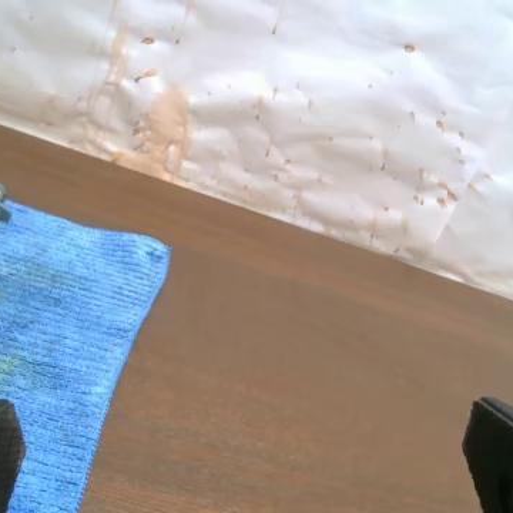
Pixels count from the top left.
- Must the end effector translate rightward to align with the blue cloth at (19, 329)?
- No
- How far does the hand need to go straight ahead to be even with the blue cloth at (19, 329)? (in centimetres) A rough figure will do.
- The blue cloth at (19, 329) is 18 cm ahead.
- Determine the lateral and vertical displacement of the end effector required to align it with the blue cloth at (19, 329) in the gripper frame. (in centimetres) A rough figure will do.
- You'd move 16 cm to the left and 11 cm down.
